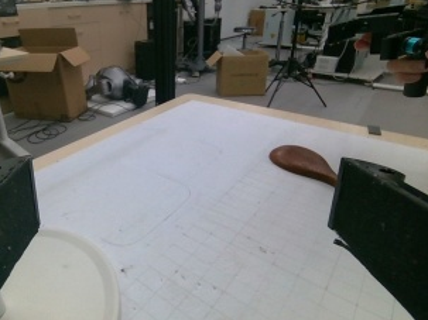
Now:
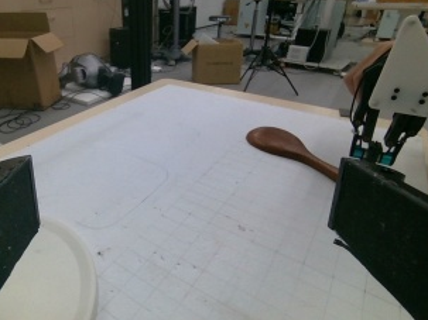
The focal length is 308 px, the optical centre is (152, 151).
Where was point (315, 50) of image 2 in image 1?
[345, 60]
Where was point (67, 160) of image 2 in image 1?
[93, 176]
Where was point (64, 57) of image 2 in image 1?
[90, 69]
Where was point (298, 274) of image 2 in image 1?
[320, 300]
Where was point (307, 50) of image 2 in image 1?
[336, 60]
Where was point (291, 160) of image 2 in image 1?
[315, 180]
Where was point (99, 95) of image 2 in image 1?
[123, 106]
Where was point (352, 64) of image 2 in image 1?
[385, 74]
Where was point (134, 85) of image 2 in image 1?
[158, 99]
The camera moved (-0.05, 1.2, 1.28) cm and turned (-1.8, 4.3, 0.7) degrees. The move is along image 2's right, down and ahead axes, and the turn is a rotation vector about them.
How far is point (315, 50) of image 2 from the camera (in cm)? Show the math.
Same point in image 1: (345, 60)
Lens distortion: small
Without the rotation = (345, 60) rotated by (1.8, -4.3, -0.7) degrees = (315, 51)
Shift in y = 51 − 50 = 1 px, too small to triangulate
Depth by eye ≈ 326.6 cm
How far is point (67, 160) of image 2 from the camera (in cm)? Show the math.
Same point in image 1: (93, 176)
Lens distortion: small
Without the rotation = (93, 176) rotated by (1.8, -4.3, -0.7) degrees = (69, 167)
Shift in y = 167 − 160 = 7 px, too small to triangulate
Depth by eye ≈ 44.1 cm
